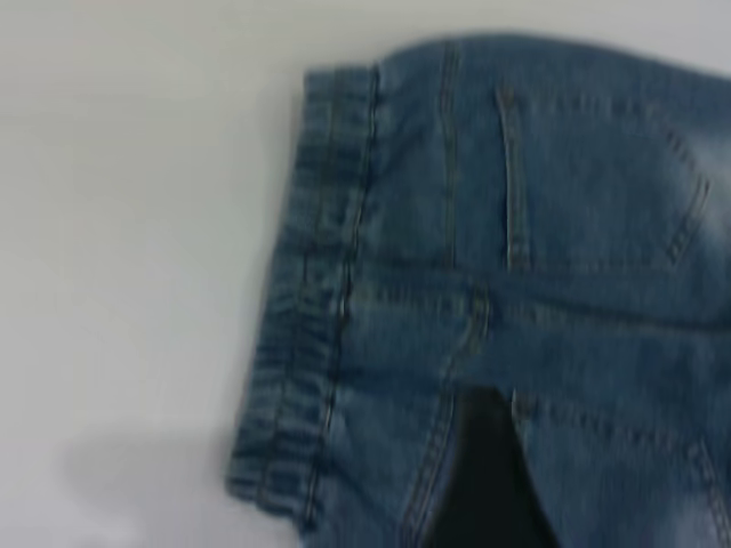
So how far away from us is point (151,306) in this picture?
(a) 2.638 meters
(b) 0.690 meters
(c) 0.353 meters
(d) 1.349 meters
c
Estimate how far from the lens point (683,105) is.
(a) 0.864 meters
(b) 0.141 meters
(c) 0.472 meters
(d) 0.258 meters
c
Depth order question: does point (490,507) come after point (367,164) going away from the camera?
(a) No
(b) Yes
a
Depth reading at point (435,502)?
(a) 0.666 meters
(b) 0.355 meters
b
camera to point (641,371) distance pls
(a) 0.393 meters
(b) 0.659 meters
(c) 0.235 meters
a
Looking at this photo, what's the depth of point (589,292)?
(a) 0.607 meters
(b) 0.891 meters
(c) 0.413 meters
c
